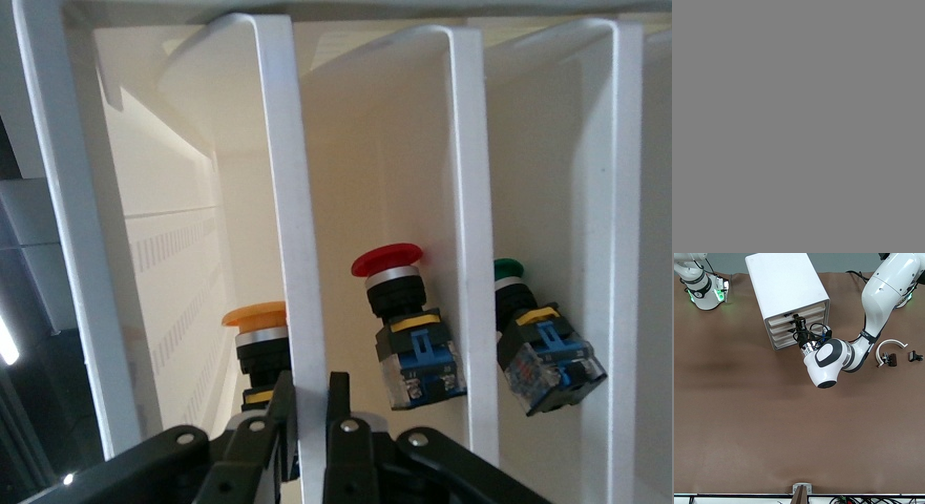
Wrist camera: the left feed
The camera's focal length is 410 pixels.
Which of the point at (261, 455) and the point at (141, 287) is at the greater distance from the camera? The point at (141, 287) is the farther one.
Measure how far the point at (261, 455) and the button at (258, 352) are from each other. 0.099 m or so.
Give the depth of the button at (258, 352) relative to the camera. It's roughly 0.197 m from the lens.
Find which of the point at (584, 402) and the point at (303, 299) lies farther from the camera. It's the point at (584, 402).
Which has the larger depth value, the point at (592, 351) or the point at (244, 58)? That would be the point at (592, 351).
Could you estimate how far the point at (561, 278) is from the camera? The camera is 0.206 m from the point at (561, 278).
